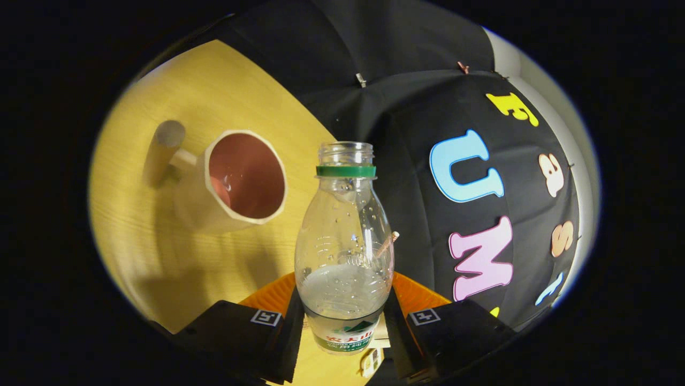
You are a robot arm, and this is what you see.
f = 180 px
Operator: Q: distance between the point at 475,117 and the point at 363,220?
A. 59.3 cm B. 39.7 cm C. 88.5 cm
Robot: C.
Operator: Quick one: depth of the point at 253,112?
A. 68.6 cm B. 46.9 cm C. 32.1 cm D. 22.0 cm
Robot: C.
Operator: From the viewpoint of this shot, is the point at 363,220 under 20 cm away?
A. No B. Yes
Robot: B.
